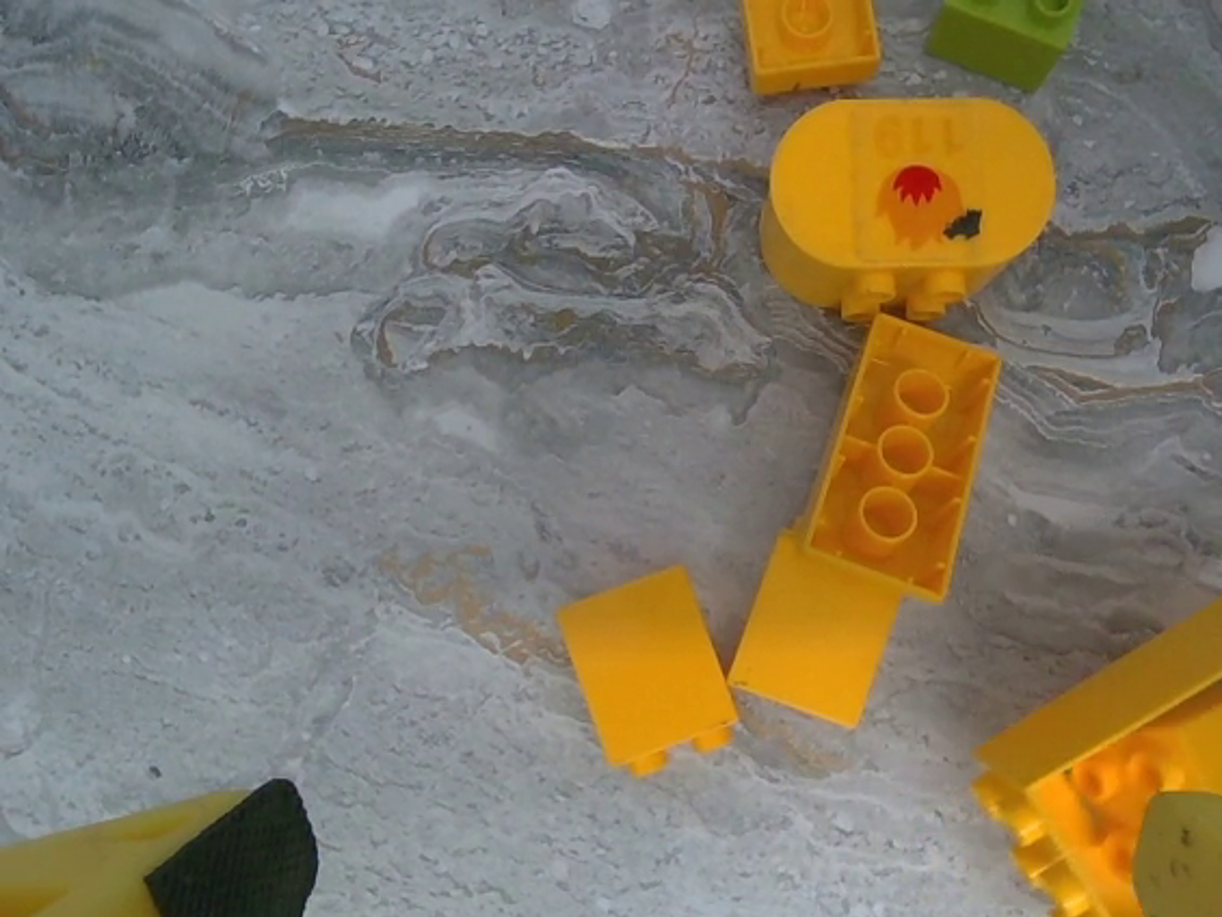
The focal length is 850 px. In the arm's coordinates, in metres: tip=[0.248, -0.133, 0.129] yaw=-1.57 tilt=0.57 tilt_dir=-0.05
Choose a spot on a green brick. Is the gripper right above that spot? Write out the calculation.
Green brick: at (1011, 42)
Where the gripper would land: (701, 730)
Offset right in the image ≈ 0.077 m
Offset up in the image ≈ 0.167 m
Image right, in the arm's axes = (cos(yaw), sin(yaw)) = (cos(-1.57), sin(-1.57)) = (0.001, -1.000)
Image up, in the arm's axes = (-sin(yaw), cos(yaw)) = (1.000, 0.001)
Move = offset right * image right + offset up * image up = 0.077 * (0.001, -1.000) + 0.167 * (1.000, 0.001) = (0.167, -0.077) m
Goal = tip + move = (0.248, -0.133) + (0.167, -0.077) = (0.415, -0.210) m
Distance to move = sqrt(0.167^2 + (-0.077)^2) = 0.184 m
Lined up (within 0.02 m)? 0.184 >= 0.02, so no
